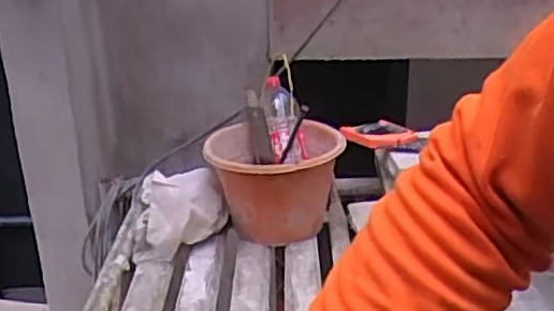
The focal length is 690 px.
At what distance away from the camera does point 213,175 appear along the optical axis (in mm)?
1331

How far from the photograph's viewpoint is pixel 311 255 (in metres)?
1.334

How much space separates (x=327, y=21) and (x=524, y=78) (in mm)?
1357

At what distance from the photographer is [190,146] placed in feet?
5.762

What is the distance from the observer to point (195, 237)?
1351 millimetres

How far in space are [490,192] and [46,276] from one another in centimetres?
177.1

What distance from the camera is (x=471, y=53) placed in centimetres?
171.1

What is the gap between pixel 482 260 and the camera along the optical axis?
1.217 feet

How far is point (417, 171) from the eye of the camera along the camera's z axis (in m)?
0.398

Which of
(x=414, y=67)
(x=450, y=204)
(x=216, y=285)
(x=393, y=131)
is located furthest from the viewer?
(x=414, y=67)

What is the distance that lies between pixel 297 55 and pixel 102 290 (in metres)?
0.743

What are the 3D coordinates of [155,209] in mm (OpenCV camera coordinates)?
(-226, 101, 1288)

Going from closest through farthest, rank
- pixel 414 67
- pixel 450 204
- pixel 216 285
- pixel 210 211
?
pixel 450 204
pixel 216 285
pixel 210 211
pixel 414 67

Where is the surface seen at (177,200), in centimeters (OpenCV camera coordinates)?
(-18.9, 8.5, 132.0)

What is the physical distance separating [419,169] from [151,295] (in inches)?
36.70

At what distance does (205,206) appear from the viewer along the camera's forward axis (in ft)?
4.447

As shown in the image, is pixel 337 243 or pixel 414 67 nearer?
pixel 337 243

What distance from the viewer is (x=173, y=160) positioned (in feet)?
5.769

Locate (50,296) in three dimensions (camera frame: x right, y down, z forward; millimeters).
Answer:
(-637, 398, 1966)

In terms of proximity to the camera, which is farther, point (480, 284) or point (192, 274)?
point (192, 274)

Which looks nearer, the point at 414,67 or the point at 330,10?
the point at 330,10

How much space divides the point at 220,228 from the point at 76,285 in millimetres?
716

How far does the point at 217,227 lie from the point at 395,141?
1.412 ft
